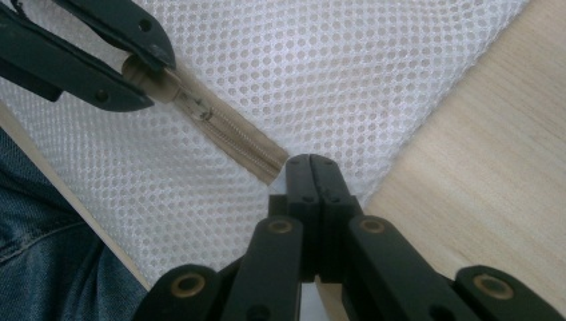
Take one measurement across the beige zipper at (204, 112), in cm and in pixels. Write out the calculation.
Physical span ~ 1.4 cm
Edge pixels: (196, 124), (217, 97)
Span in pixels = sqrt((217 - 196)**2 + (124 - 97)**2) = 34 px
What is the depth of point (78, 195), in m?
0.124
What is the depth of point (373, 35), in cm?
10.9
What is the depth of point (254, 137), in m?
0.112
